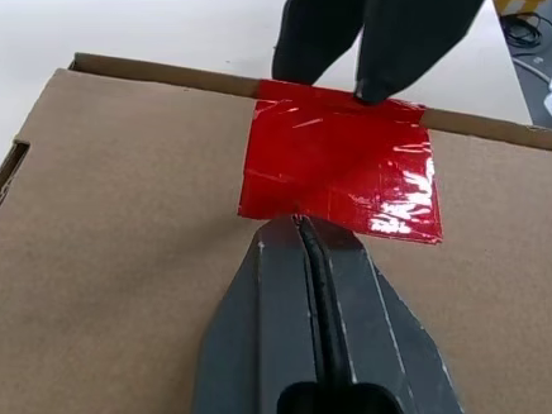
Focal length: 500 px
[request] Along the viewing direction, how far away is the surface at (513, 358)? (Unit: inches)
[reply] 3.8 in
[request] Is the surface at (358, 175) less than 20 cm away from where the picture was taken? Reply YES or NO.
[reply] YES
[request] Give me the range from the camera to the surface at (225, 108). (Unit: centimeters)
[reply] 12.7 cm
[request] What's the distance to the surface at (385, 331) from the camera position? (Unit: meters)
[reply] 0.064 m
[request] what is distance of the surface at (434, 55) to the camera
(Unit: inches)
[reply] 5.1 in
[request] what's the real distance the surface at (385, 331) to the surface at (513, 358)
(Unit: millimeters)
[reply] 47 mm
